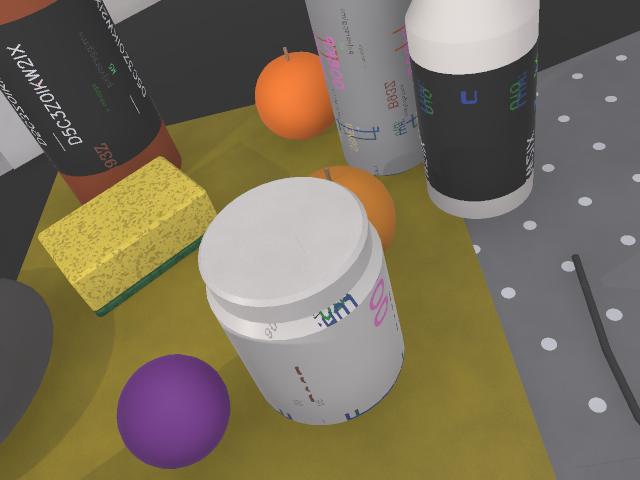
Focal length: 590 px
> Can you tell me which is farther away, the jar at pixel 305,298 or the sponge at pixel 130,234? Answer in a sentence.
The sponge is further.
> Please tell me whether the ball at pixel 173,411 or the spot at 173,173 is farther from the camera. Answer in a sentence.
The spot at 173,173 is the more distant one.
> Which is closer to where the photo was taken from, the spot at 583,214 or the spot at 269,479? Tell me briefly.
The spot at 269,479, I think.
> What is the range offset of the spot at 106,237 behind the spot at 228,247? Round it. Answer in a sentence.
I'd say 0.13 m.
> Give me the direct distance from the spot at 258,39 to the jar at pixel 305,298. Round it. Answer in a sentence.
My estimate is 2.10 m.
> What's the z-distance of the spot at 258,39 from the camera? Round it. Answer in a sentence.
Its depth is about 2.17 m.
